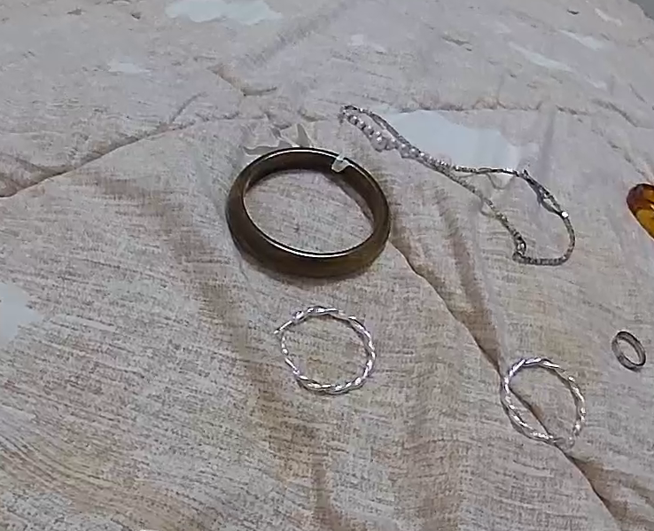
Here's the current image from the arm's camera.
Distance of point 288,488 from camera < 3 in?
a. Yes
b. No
b
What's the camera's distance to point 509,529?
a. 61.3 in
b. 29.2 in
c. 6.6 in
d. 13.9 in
c
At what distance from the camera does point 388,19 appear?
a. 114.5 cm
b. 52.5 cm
b
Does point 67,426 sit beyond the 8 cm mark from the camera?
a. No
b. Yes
b
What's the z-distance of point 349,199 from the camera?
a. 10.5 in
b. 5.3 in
a
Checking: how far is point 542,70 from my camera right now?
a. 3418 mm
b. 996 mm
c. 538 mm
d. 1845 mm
c
